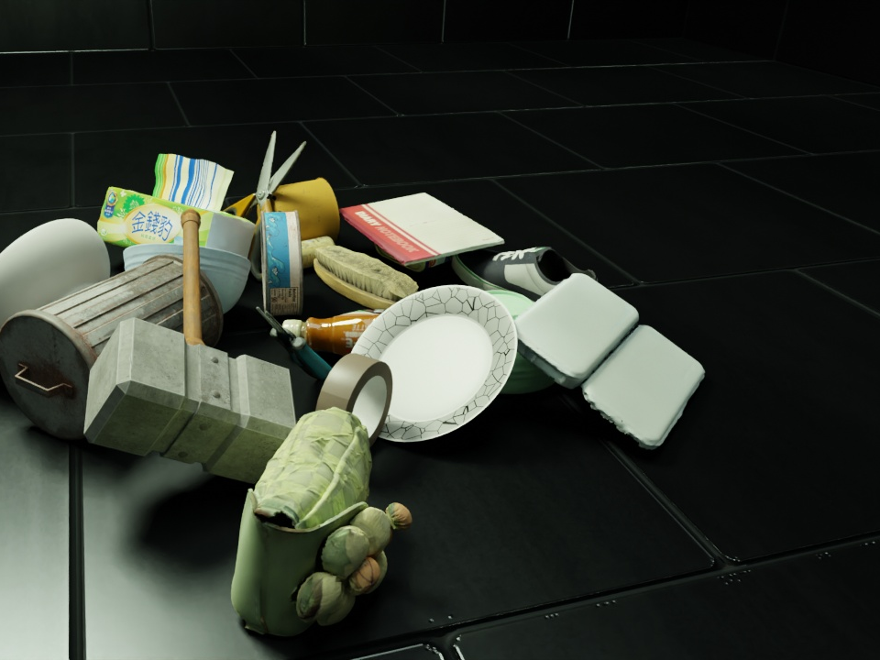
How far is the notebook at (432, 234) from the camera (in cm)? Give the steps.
Opposite edges: (341, 210), (503, 243)
Real size across the line of sight ≈ 23.0 cm
Size in the image = √((503 - 341)² + (243 - 210)²) = 165 px
Focal length ≈ 840 px
Depth = focal length × real size / size in the image = 840 × 23.0 / 165 = 117.1 cm
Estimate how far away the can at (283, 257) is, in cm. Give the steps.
Opposite edges: (281, 211), (282, 316)
Real size across the line of sight ≈ 12.8 cm
Size in the image = √((282 - 281)² + (316 - 211)²) = 105 px
Depth = focal length × real size / size in the image = 840 × 12.8 / 105 = 102.4 cm
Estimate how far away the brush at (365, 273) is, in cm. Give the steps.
Opposite edges: (315, 250), (409, 294)
Real size across the line of sight ≈ 13.6 cm
Size in the image = √((409 - 315)² + (294 - 250)²) = 104 px
Depth = focal length × real size / size in the image = 840 × 13.6 / 104 = 109.8 cm
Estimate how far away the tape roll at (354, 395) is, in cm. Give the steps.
Opposite edges: (324, 380), (386, 419)
Real size across the line of sight ≈ 6.9 cm
Size in the image = √((386 - 324)² + (419 - 380)²) = 73 px
Depth = focal length × real size / size in the image = 840 × 6.9 / 73 = 79.4 cm
